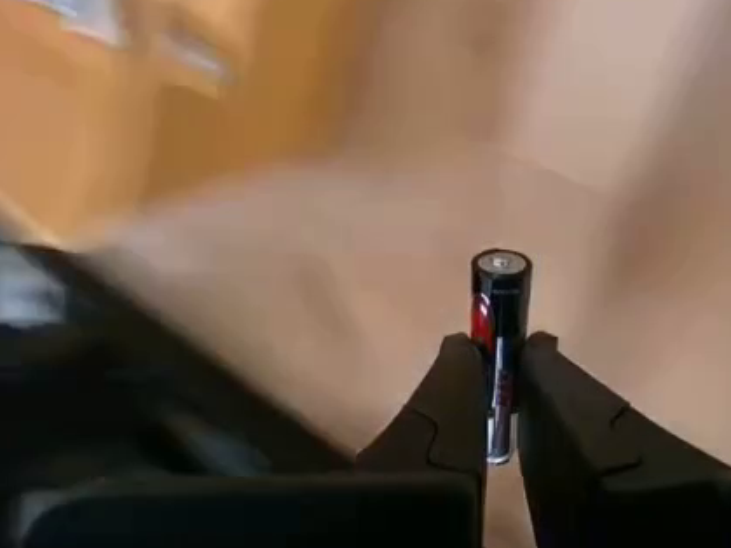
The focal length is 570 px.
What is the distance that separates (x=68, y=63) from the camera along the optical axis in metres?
0.26

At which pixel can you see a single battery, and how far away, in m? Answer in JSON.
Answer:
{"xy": [498, 346], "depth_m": 0.096}

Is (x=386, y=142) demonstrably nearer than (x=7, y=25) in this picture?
Yes

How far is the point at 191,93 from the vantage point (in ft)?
0.74

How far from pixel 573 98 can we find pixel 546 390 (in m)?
0.10

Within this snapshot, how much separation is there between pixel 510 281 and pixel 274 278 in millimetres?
147

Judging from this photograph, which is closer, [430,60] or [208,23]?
[430,60]

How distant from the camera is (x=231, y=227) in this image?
23.5cm

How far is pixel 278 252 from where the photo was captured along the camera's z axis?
0.22 metres

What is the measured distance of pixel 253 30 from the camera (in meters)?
0.20

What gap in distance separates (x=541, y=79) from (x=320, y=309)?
116mm

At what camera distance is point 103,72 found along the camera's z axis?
250 millimetres

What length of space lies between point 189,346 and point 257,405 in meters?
0.04

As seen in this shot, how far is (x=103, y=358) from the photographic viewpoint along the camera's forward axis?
0.25 metres

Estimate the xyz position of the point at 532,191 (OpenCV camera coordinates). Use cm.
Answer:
(4.9, -2.4, 15.9)

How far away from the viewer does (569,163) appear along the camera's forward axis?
0.494 ft

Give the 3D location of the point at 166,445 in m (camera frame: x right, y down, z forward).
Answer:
(-0.084, 0.074, 0.256)

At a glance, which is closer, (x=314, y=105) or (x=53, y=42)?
(x=314, y=105)
